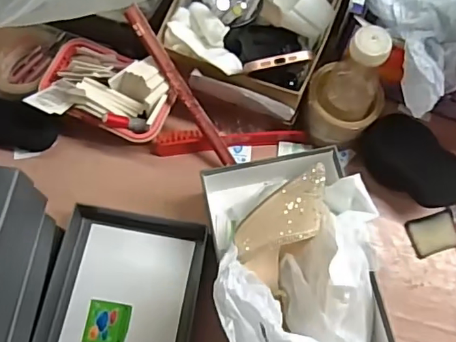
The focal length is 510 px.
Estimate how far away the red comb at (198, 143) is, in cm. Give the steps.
Endpoints: (151, 144), (304, 135)
True span ≈ 19.9 cm
Span in the image = √((304 - 151)² + (144 - 135)²) = 153 px
Depth = focal length × true span / span in the image = 510 × 19.9 / 153 = 66.3 cm
